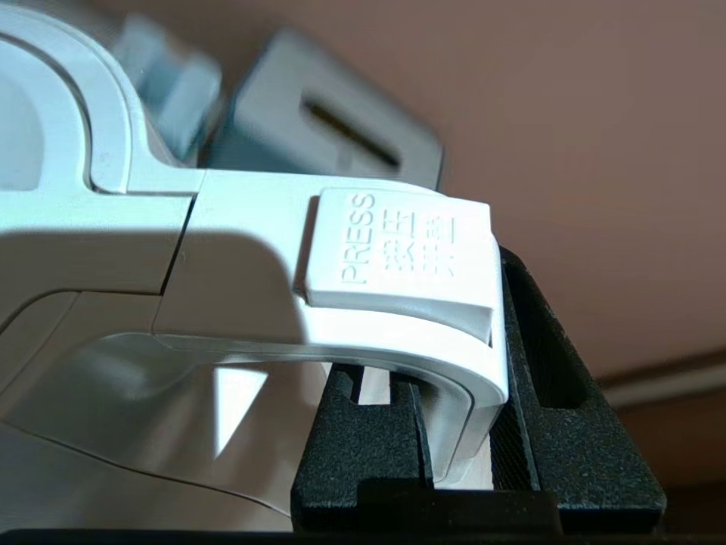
Compare point (547,169) with point (324,158): which one is closer to the camera? -> Between point (324,158) and point (547,169), the nearer to the camera turns out to be point (324,158).
How far into the scene is point (665,416), counting from the camera? -> The distance between the lens and point (665,416) is 68.1 cm.
If I'm looking through this camera, how far away is point (465,82)? -> Relative to the camera, point (465,82) sits at a depth of 36.8 cm.
Estimate the distance that separates point (599,84) and point (459,169). -> The 3D distance between point (599,84) and point (459,169) comes to 13.9 cm.
I need to know which of point (622,378) and point (459,169) is farther from the camera. -> Looking at point (622,378) and point (459,169), the one further back is point (622,378).
Camera-to-point (599,84) range? -> The camera is separated from point (599,84) by 33.5 cm.
What's the spatial distance between point (324,158) and point (547,169)? -> A straight line from point (324,158) to point (547,169) would be 21.0 cm long.
